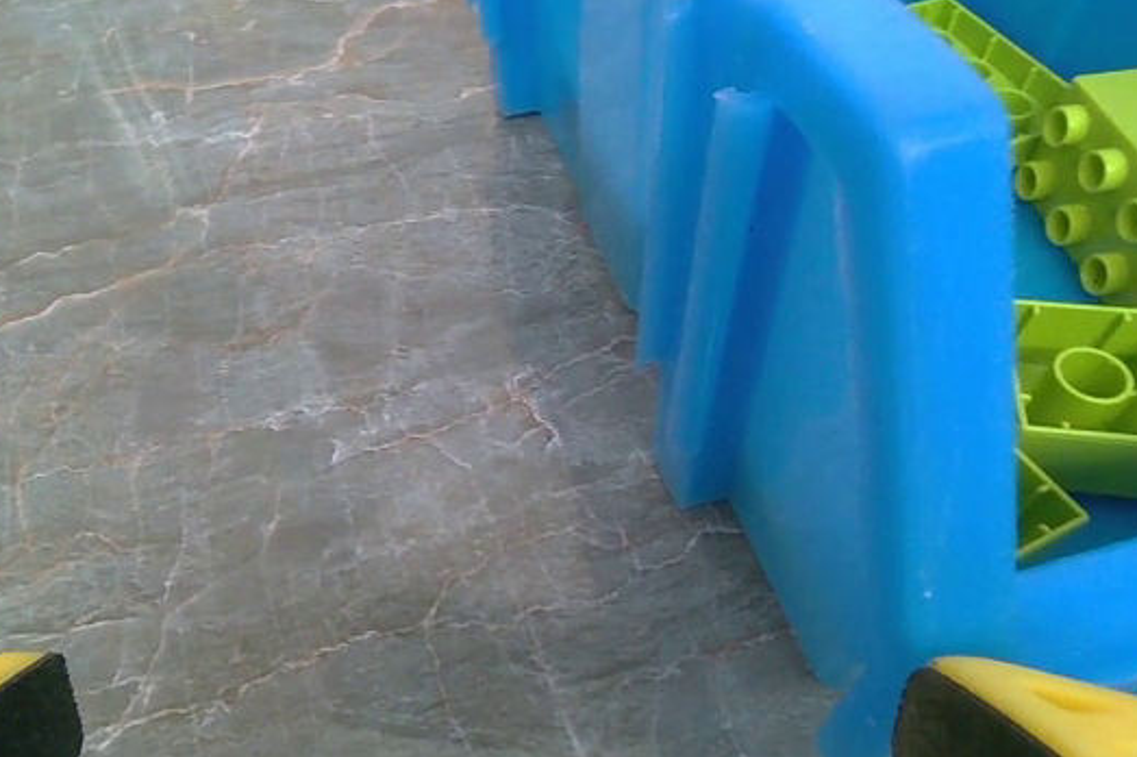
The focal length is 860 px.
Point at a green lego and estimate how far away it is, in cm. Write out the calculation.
Position in the image: (1101, 368)
Endpoints: (1101, 307), (1101, 492)
Apparent size = 492 − 307 = 185 px
True size ≈ 3.4 cm
Distance from the camera = focal length × true size / apparent size = 860 × 3.4 / 185 = 15.8 cm
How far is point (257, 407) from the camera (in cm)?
20.1
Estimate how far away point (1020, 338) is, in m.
0.161
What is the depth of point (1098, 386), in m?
0.157
